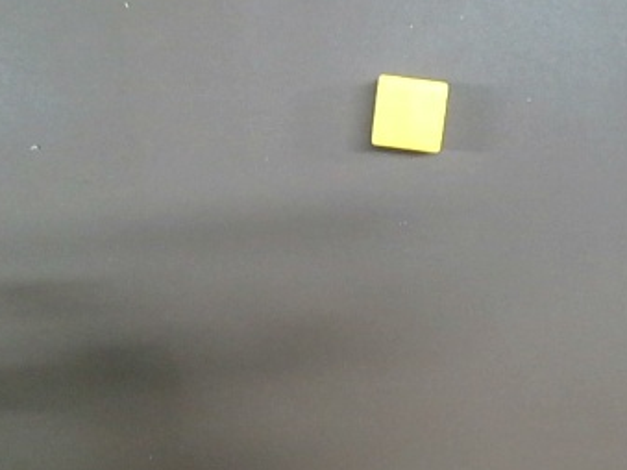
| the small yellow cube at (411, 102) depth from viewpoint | 52.3 centimeters |
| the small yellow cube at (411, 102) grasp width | 5.2 centimeters |
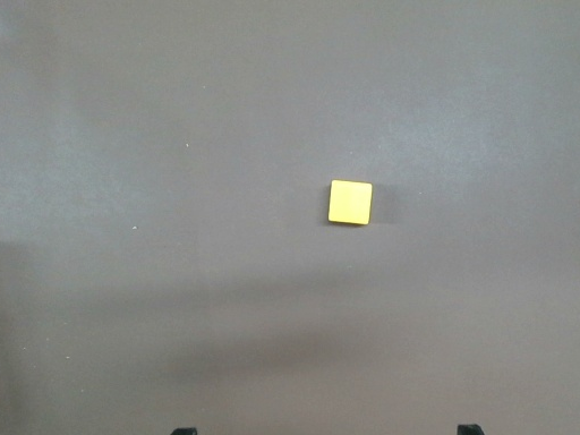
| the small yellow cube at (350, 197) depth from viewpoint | 55.5 centimeters |
